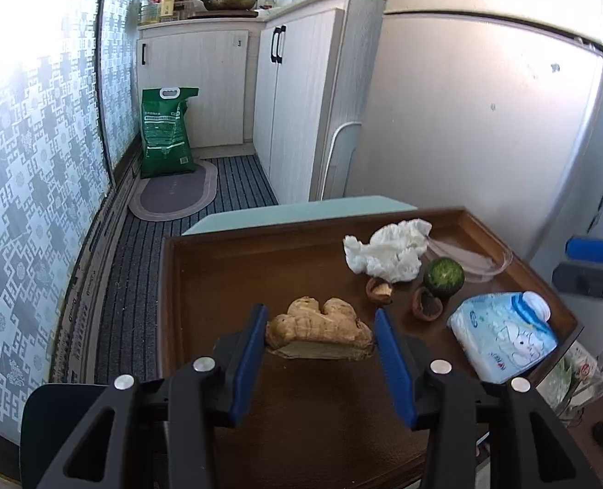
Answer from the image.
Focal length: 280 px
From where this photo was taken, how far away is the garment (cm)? Can't see any garment.
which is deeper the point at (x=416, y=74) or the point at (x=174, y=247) The point at (x=416, y=74).
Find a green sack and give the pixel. (x=165, y=138)
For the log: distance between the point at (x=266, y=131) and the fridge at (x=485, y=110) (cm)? 91.1 cm.
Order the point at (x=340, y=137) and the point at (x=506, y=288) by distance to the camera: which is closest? The point at (x=506, y=288).
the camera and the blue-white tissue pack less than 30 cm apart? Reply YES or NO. YES.
